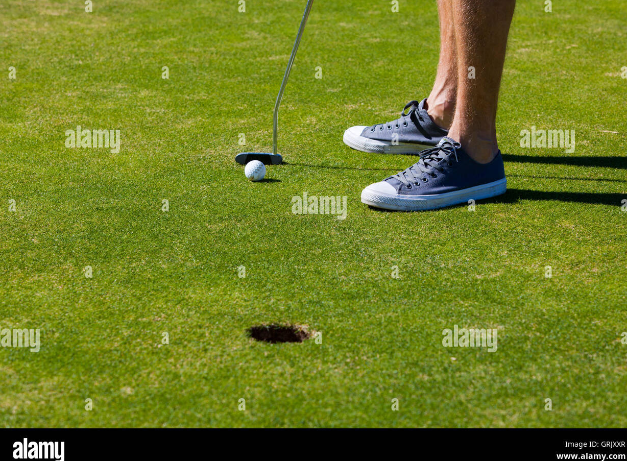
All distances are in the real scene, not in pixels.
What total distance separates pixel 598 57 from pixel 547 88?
0.83 meters

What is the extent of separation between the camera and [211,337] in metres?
2.08

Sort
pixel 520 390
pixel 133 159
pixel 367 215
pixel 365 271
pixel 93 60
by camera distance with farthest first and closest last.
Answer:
pixel 93 60 > pixel 133 159 > pixel 367 215 > pixel 365 271 > pixel 520 390

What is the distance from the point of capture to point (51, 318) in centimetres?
219

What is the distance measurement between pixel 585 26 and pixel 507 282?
4053mm

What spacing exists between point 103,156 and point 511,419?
2.45 m

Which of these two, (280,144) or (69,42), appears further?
(69,42)

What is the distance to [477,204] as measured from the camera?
3031 millimetres

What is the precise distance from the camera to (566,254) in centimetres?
255

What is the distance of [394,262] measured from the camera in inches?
98.7

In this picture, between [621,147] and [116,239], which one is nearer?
[116,239]

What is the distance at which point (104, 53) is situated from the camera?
16.6 feet

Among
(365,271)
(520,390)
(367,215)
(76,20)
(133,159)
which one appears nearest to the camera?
(520,390)

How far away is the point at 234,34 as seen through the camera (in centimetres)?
551

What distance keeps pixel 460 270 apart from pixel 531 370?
0.59m

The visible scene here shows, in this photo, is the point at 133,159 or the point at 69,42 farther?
the point at 69,42

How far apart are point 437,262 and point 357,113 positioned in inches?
68.0

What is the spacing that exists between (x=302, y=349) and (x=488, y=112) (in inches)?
63.5

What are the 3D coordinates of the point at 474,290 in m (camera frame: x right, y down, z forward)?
(0.53, 0.20, 2.33)

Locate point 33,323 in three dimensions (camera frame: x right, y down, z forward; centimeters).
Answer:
(-86, 28, 217)

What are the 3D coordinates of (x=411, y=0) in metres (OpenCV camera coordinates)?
(0.89, -2.09, 6.42)

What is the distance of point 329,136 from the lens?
3.73 meters

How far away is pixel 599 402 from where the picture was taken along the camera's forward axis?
1793mm
